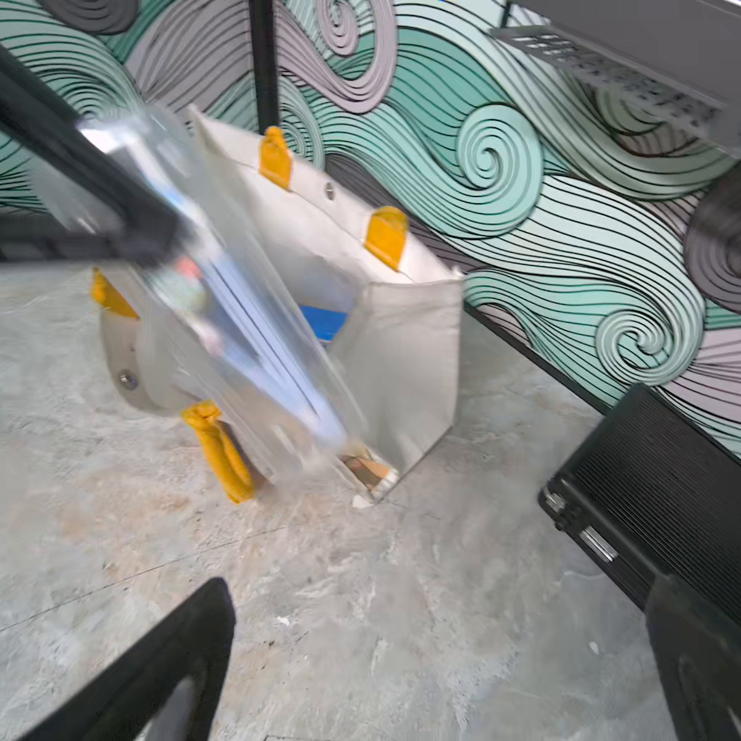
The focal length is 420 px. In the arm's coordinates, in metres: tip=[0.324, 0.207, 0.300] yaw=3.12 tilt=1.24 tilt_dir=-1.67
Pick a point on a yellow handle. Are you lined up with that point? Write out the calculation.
Yellow handle: at (238, 472)
Where the gripper would land if it went straight down: (333, 736)
Error right in the image ≈ -0.107 m
Error up in the image ≈ 0.146 m
Image right, in the arm's axes = (cos(yaw), sin(yaw)) = (cos(3.12), sin(3.12)) = (-1.000, 0.022)
Image up, in the arm's axes = (-sin(yaw), cos(yaw)) = (-0.022, -1.000)
Move = error right · image right + error up · image up = -0.107 · (-1.000, 0.022) + 0.146 · (-0.022, -1.000) = (0.104, -0.148) m
New position = tip + move = (0.324, 0.207) + (0.104, -0.148) = (0.428, 0.059) m
Distance to move = √(0.104² + (-0.148)²) = 0.181 m
Lined up (within 0.02 m)? 0.181 ≥ 0.02, so no
